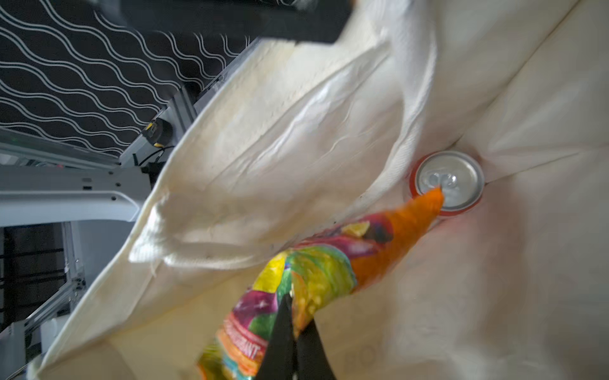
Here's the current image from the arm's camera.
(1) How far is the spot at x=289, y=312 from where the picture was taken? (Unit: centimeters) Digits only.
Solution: 7.7
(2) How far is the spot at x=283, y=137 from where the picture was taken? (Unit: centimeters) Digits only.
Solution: 12.2
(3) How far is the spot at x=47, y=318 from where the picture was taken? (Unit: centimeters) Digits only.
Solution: 60.4
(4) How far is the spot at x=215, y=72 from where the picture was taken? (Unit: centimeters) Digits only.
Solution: 54.1
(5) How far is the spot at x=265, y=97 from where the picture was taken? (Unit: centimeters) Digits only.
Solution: 10.3
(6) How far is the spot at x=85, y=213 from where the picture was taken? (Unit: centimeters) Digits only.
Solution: 26.2
